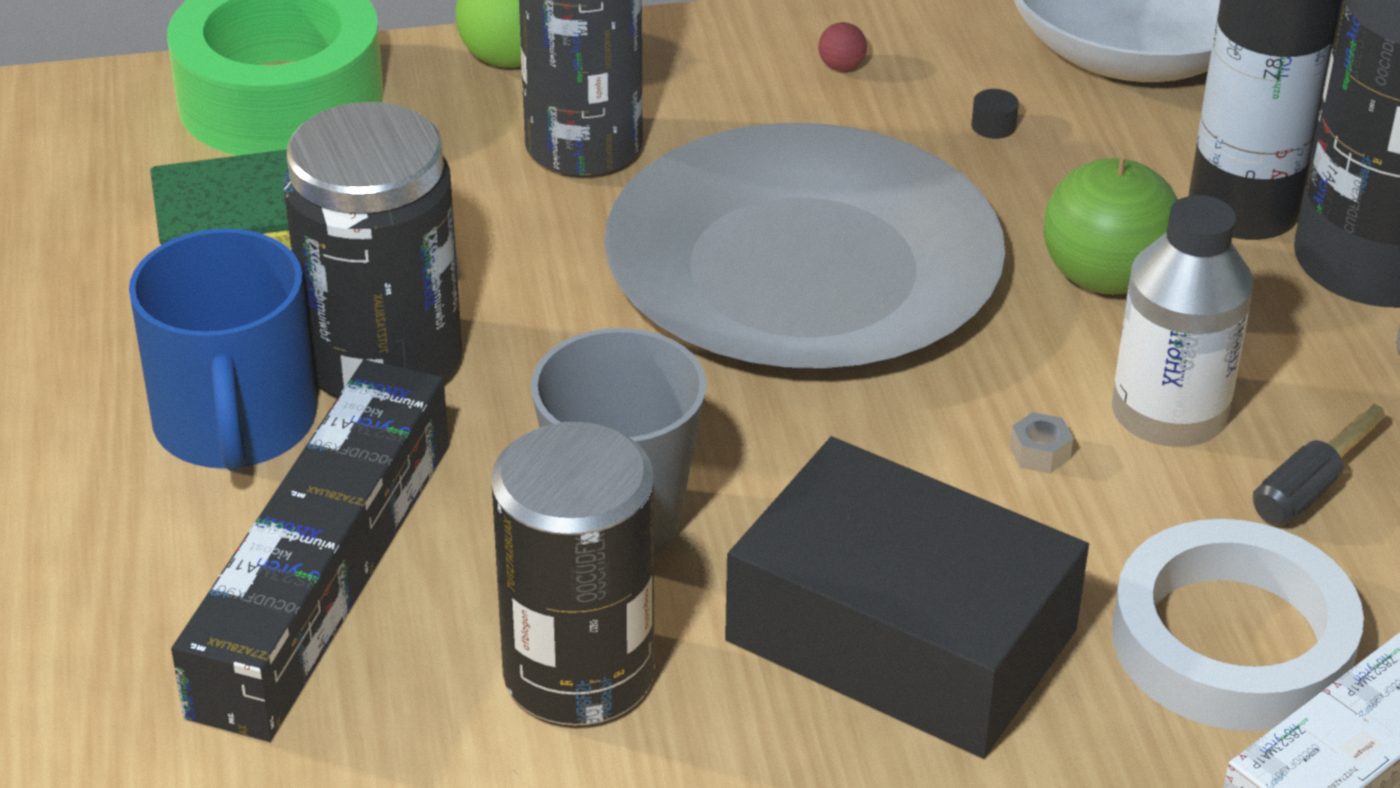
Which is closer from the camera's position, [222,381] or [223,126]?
[222,381]

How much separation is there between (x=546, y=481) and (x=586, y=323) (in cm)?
27.7

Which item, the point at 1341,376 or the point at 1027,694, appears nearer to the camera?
the point at 1027,694

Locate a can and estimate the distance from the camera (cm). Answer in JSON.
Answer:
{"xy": [575, 571], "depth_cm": 105.9}

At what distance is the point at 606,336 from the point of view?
1191mm

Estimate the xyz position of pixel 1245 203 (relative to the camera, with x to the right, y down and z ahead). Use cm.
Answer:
(28.5, -9.9, 137.1)

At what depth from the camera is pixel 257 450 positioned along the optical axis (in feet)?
4.07

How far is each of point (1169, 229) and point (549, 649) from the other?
0.35 metres

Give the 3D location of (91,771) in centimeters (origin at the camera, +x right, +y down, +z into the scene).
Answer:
(-25.5, 15.8, 110.3)

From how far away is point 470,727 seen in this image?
1.12 meters

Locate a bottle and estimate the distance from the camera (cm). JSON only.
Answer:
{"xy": [1183, 328], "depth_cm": 121.5}

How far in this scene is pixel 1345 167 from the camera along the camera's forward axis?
130.7 cm

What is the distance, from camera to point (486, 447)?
1257mm

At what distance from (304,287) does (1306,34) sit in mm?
508

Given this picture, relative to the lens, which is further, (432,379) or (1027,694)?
(432,379)

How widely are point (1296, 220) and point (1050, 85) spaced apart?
6.86 inches

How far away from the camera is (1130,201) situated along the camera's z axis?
1.31 m

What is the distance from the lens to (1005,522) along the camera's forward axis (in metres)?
1.14

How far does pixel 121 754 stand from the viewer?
1110mm
